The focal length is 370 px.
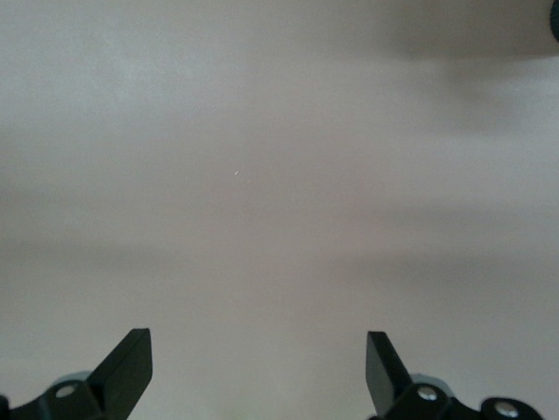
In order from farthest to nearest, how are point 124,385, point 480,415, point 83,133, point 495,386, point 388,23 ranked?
1. point 495,386
2. point 83,133
3. point 388,23
4. point 124,385
5. point 480,415

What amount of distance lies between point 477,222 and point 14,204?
703 millimetres

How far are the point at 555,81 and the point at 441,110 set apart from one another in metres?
0.157

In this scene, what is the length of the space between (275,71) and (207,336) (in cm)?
42.5

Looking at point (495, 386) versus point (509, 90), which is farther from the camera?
point (495, 386)

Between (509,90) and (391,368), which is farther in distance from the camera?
(509,90)

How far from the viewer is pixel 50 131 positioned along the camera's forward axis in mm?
539

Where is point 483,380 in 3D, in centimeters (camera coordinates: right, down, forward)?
(33.6, 28.1, 59.4)

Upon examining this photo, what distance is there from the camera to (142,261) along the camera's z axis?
579 mm

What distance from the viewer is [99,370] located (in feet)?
0.391

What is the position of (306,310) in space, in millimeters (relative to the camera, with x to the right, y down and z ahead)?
(43, 160, 584)

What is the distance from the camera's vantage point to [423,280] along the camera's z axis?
0.561 metres

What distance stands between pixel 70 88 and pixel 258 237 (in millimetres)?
344

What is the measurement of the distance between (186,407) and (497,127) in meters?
0.670

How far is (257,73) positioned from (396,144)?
0.721 feet

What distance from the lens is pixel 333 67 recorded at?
1.635ft

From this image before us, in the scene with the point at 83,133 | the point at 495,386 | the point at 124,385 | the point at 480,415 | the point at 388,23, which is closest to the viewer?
the point at 480,415

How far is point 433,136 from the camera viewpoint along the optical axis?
51.2 centimetres

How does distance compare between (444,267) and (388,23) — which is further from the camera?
(444,267)

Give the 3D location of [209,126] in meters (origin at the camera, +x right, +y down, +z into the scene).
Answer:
(-0.099, -0.119, 0.526)

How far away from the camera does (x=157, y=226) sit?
564 mm

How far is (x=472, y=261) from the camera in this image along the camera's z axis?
0.550 m

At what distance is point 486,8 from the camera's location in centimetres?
47.1
